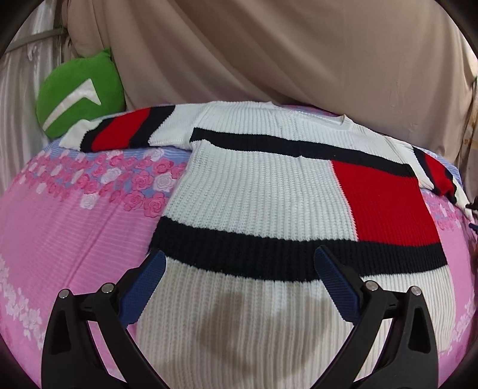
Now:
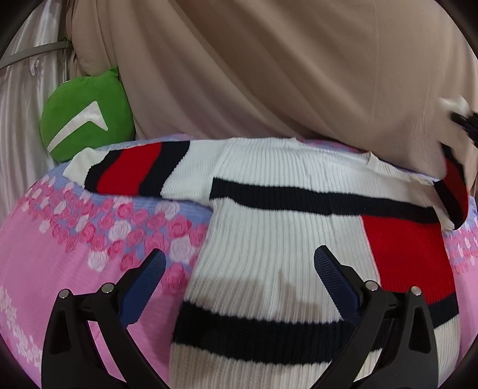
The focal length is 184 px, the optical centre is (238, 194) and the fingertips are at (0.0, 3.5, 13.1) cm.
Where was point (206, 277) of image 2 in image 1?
[183, 197]
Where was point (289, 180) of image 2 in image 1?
[261, 130]
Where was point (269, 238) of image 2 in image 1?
[241, 170]
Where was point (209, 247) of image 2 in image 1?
[187, 175]
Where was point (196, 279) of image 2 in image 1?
[173, 199]
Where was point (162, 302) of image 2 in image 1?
[142, 223]
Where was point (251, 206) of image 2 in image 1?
[226, 147]
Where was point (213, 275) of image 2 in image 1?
[189, 196]
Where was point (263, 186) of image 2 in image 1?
[238, 133]
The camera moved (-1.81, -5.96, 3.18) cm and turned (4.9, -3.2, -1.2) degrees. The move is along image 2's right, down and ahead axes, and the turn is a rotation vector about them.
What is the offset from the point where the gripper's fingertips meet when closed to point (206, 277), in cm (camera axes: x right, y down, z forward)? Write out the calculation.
Match in image 1: (183, 197)
Lens distortion: too large to triangulate
Depth by eye ≈ 16.2 cm
Right of the camera ≈ -3.0 cm
Down from the camera ≈ 8.0 cm
From the fingertips = (right, down, depth) − fingertips = (-3.0, 8.0, 16.2) − (0.0, 3.5, 13.1) = (-3.0, 4.5, 3.1) cm
Would closing now pinch that exact spot? no
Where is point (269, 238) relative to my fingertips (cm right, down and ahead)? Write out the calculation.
Match in image 1: (241, 170)
Lens distortion: small
Corrected for the turn = (241, 170) rotated by (-4.9, 3.2, 1.2) degrees = (252, 186)
Shift in y = 186 − 238 = -52 px
Pixels from centre = 186 − 194 = -8 px
Depth = (focal length × move down − pixels from centre × move ahead) ÷ shift = (184 × (-5.96) − (-8) × 3.18) ÷ (-52) = (-1096.64 − (-25.44)) ÷ (-52) = -1071.2 ÷ (-52) = 20.6 cm
Right of the camera = (x − centre x) × depth ÷ focal length = (269 − 238) × 20.6 ÷ 184 = 3.5 cm
Down from the camera = (y − centre y) × depth ÷ focal length = (238 − 194) × 20.6 ÷ 184 = 4.9 cm
From the fingertips = (right, down, depth) − fingertips = (3.5, 4.9, 20.6) − (0.0, 3.5, 13.1) = (3.5, 1.4, 7.5) cm
Would closing now pinch that exact spot? no
